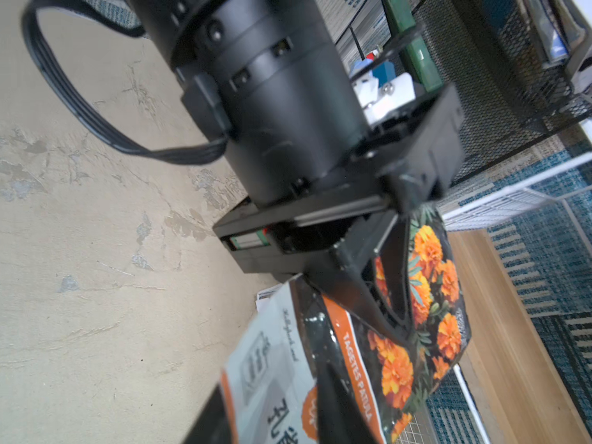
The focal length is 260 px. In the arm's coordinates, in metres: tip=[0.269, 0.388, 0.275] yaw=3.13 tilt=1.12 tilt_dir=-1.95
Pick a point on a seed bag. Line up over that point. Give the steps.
Seed bag: at (441, 283)
Going straight down, the gripper lands at: (136, 390)
Gap right in the picture: about 0.100 m
Gap up in the picture: about 0.051 m
Picture right, in the arm's axes = (cos(yaw), sin(yaw)) = (cos(3.13), sin(3.13)) = (-1.000, 0.012)
Picture up, in the arm's axes = (-sin(yaw), cos(yaw)) = (-0.012, -1.000)
Move = gap right * picture right + gap up * picture up = 0.100 * (-1.000, 0.012) + 0.051 * (-0.012, -1.000) = (-0.101, -0.050) m
Target = tip + move = (0.269, 0.388) + (-0.101, -0.050) = (0.168, 0.338) m
Distance to move = sqrt((-0.101)^2 + (-0.050)^2) = 0.113 m
Lined up before the move (within 0.02 m)? 0.113 >= 0.02, so no
